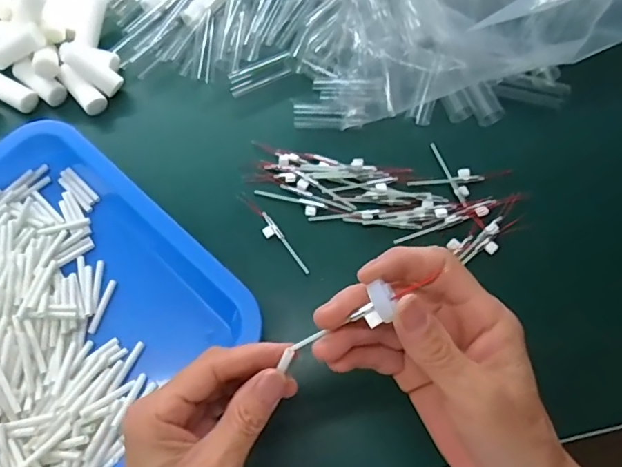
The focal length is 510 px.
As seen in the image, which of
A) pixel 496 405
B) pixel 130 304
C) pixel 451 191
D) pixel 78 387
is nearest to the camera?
pixel 496 405

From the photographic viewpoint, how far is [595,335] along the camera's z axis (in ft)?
1.620

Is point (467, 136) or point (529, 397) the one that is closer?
point (529, 397)

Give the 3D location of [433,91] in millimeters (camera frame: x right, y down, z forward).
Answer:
(100, -117, 429)

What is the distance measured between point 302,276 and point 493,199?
0.159 meters

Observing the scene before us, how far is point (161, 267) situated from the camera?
380mm

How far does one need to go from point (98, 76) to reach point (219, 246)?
181 mm

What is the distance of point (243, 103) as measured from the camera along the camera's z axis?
45.6 cm

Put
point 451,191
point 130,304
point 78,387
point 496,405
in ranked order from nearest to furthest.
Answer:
point 496,405
point 78,387
point 130,304
point 451,191

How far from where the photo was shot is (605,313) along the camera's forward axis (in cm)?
48.2

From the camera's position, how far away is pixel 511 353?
0.247m

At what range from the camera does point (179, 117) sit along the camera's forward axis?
458 mm

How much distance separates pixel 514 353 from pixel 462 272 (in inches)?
1.72

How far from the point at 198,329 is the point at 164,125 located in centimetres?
19.7

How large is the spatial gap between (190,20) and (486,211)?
300 millimetres

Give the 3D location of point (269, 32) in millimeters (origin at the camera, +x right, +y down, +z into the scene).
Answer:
(-37, -176, 447)

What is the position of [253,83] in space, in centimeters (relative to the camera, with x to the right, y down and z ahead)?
(-5.1, -13.2, 44.9)

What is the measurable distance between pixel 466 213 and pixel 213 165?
214mm

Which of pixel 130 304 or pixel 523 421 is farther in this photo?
pixel 130 304

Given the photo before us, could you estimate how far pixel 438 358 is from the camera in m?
0.235

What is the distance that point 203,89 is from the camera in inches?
18.03

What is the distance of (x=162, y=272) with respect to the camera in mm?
379
